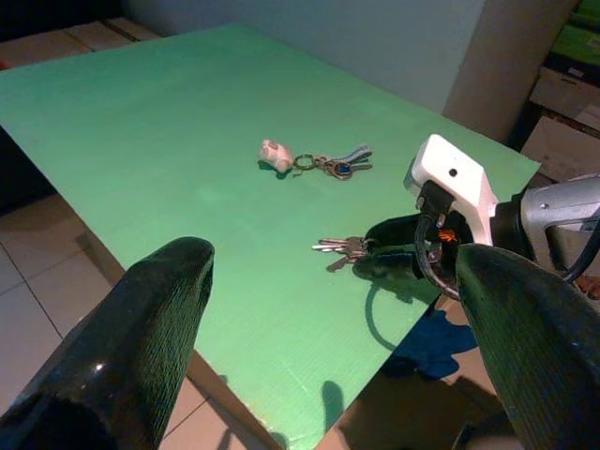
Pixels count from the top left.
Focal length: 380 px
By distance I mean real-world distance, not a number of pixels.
The estimated distance from pixel x=567, y=277 to pixel x=219, y=196 is 12 in.
As far as I can tell, pixel x=219, y=196 is 15 in from the camera.
Measured from the camera, the closer of pixel x=95, y=164 and pixel x=567, y=277 is pixel x=567, y=277.
Depth-wise, pixel x=386, y=78 exceeds pixel x=343, y=200 by 7 in.
The straight-line distance between pixel x=537, y=382 and pixel x=343, y=200 is 13 in.
In this image, the depth of pixel x=537, y=382 is roughly 3 in.
The range from the camera to pixel x=176, y=337 is 3 in.
